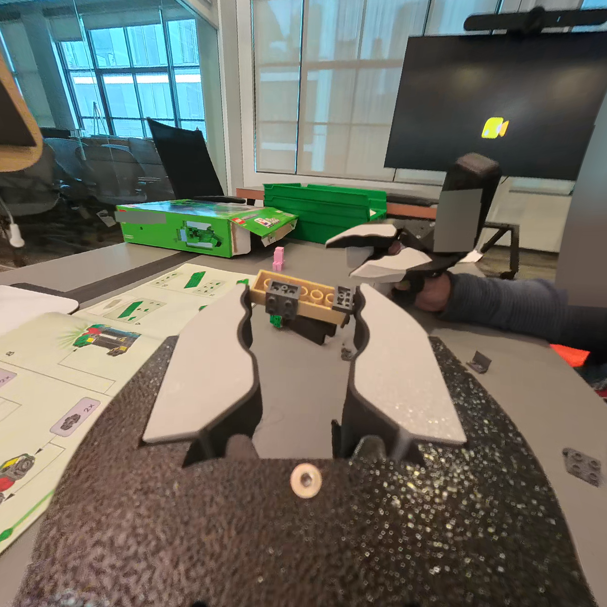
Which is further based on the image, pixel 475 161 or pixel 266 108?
pixel 266 108

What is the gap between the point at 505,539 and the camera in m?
0.04

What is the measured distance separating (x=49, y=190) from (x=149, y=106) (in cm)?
272.1

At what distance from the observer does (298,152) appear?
3.97m

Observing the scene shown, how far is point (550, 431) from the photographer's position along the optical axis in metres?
0.20

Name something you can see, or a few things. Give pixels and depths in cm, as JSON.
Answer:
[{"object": "green set box", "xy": [184, 226], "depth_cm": 50.3}, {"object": "long tan brick", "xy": [317, 297], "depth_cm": 13.1}, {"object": "dark grey studded brick", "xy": [282, 295], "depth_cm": 12.3}, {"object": "open instruction booklet", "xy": [82, 345], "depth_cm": 22.7}]

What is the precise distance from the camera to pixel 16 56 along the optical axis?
12.651 ft

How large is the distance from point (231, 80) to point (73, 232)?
2898 mm

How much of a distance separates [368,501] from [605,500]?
0.726 ft

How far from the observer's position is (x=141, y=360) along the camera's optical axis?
0.21 meters

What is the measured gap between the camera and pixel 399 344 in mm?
88

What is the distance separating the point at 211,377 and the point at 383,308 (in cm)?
7.1

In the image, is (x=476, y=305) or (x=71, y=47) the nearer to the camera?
(x=476, y=305)

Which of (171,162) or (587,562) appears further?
(171,162)

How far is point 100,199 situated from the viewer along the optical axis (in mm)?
2757

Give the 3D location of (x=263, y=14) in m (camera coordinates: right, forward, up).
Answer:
(-0.533, 3.367, 3.823)

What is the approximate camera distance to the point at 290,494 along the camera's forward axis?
48mm

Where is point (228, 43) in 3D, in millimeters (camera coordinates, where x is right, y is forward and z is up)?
(-996, 3363, 3430)
